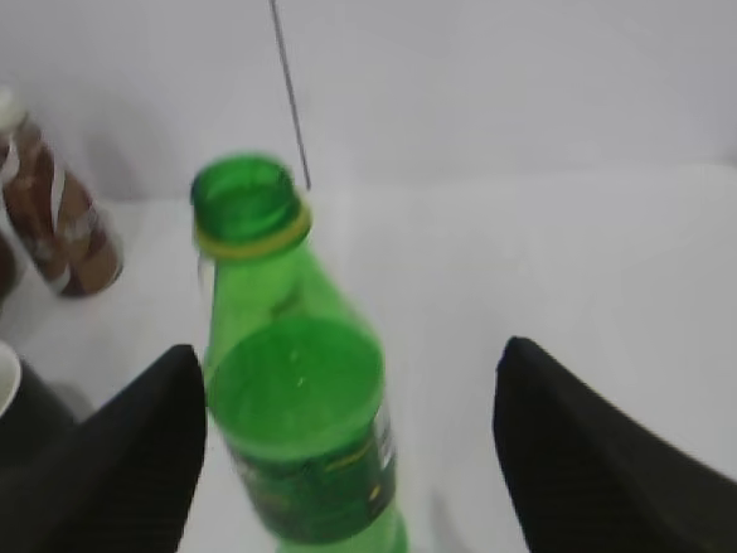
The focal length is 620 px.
[INFO] foreground pick, point (610, 261) vs point (633, 166): point (610, 261)
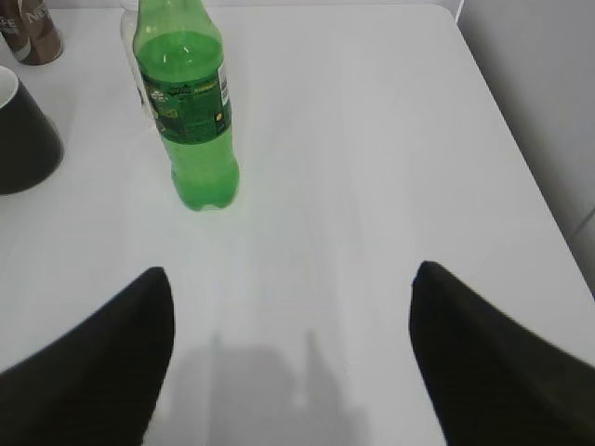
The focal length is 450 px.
[INFO] foreground pick, the sprite at (188, 111) vs point (100, 400): point (100, 400)
